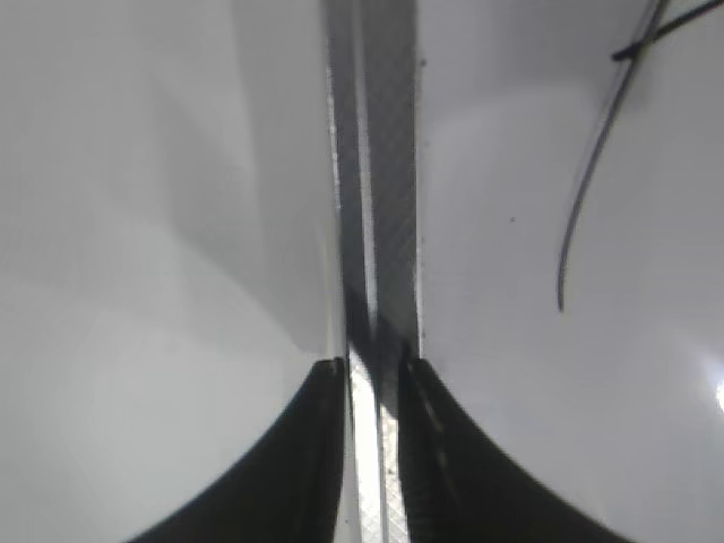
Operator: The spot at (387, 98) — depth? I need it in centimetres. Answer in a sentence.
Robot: From the lens, the spot at (387, 98) is about 11 cm away.
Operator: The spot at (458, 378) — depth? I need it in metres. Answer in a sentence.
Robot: Relative to the camera, the spot at (458, 378) sits at a depth of 0.14 m.
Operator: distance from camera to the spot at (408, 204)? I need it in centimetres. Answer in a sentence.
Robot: In camera coordinates, the spot at (408, 204) has a depth of 12 cm.
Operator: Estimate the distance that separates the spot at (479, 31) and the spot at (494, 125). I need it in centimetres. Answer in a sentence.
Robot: Taking depth into account, the spot at (479, 31) and the spot at (494, 125) are 2 cm apart.
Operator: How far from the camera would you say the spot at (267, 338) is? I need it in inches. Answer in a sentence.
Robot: The spot at (267, 338) is at a depth of 5 in.
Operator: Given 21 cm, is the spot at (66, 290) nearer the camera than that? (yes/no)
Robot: Yes.
